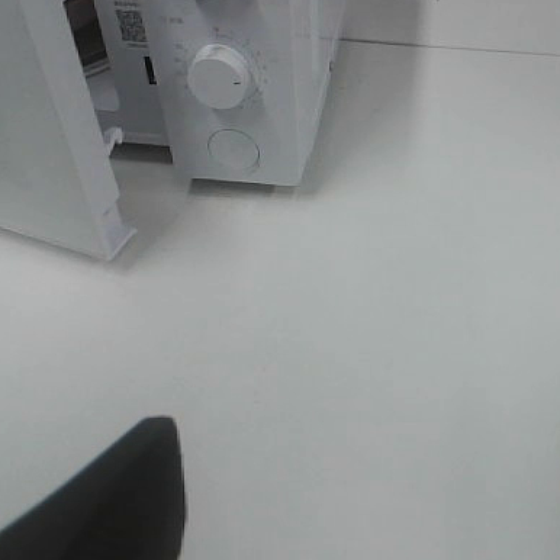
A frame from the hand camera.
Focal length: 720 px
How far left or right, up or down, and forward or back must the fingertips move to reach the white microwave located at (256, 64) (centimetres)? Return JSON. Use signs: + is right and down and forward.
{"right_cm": -6.4, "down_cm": -2.9, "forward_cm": 36.8}
